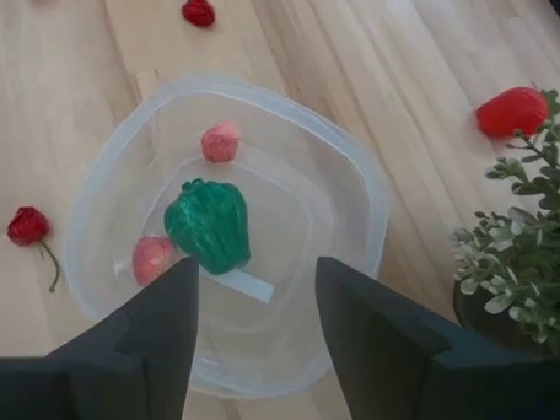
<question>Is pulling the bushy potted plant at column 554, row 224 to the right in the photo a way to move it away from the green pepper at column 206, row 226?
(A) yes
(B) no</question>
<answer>A</answer>
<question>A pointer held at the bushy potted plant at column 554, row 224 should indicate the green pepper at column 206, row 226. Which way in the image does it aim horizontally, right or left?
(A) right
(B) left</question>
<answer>B</answer>
